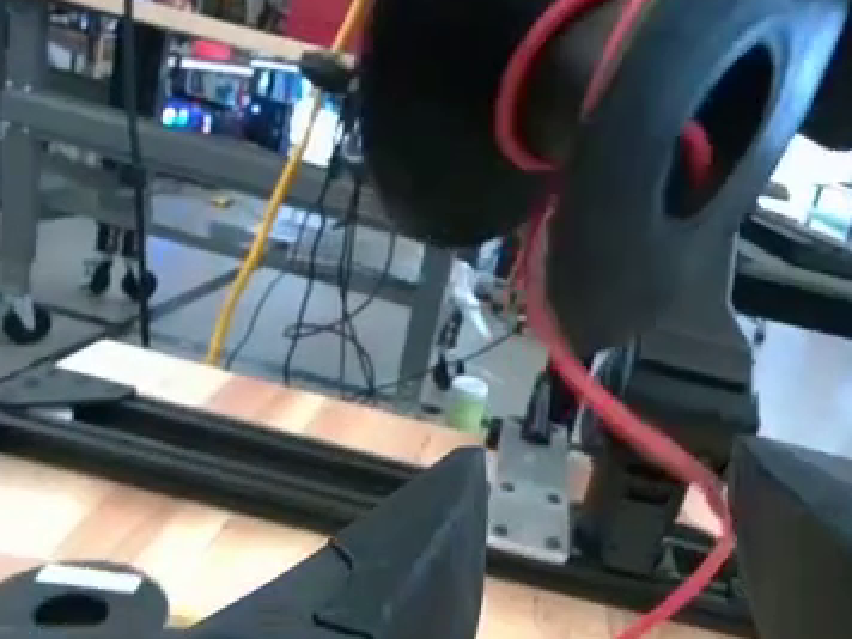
> Does the extended centerline of the gripper come within 0.04 m of the small black reel at column 477, row 123?
[A] Yes [B] No
[B]
> Report the distance the small black reel at column 477, row 123 lies ahead of the fingertips along the gripper's heading.
0.015 m.
